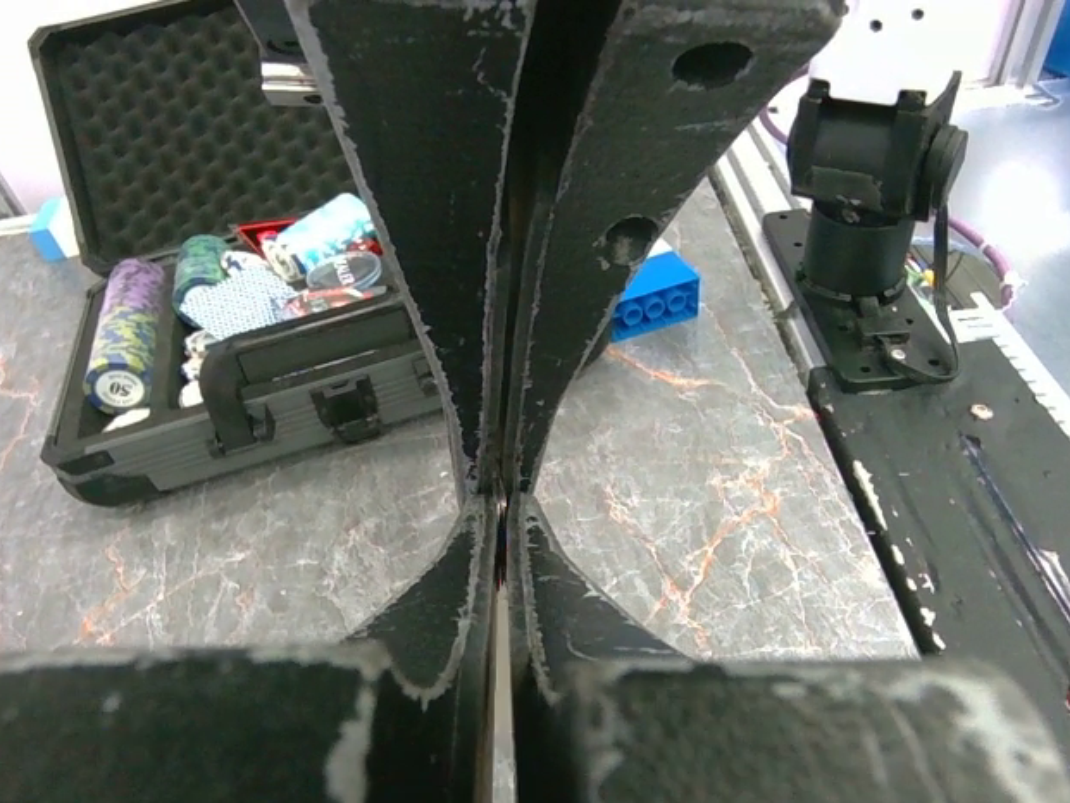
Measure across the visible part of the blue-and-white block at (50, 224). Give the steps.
Physical size ≈ 5.4 cm
Endpoints: (44, 204), (62, 258)
Apparent size = √((62 − 44)² + (258 − 204)²) = 57 px
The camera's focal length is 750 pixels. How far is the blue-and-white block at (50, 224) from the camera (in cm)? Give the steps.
Depth = focal length × physical size ÷ apparent size = 750 × 5.4 ÷ 57 = 71.1 cm
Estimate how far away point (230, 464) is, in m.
0.43
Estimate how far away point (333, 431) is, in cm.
42.9
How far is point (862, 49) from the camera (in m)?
0.37
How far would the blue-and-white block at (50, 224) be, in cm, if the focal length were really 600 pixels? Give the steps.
Depth = focal length × physical size ÷ apparent size = 600 × 5.4 ÷ 57 = 56.8 cm
